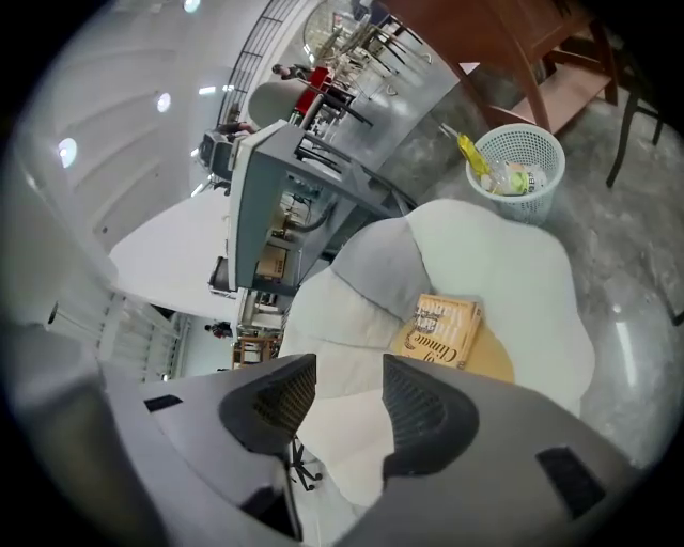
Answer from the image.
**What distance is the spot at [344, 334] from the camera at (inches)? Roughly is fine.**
20 inches

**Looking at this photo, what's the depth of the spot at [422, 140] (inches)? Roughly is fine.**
24 inches

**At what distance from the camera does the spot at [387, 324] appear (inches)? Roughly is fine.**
20 inches

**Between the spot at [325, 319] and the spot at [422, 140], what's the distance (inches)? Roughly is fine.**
36 inches

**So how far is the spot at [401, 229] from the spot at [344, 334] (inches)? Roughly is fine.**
14 inches

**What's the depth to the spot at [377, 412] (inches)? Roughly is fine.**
17 inches

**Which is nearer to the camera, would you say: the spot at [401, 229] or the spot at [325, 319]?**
The spot at [401, 229]

